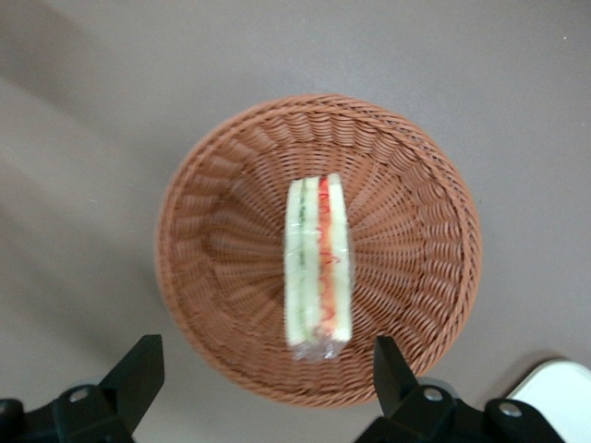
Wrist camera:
The direct distance between the sandwich at (x=316, y=263) and the basket at (x=186, y=240) works out to 5.7 inches.
Looking through the camera, the spot at (x=227, y=155) is about 12.9 inches away.
The basket at (x=186, y=240) appears at a camera distance of 13.9 inches.
Measured from the camera, the tray at (x=563, y=398) is 15.1 inches away.
The camera is separated from the sandwich at (x=316, y=263) by 11.0 inches.
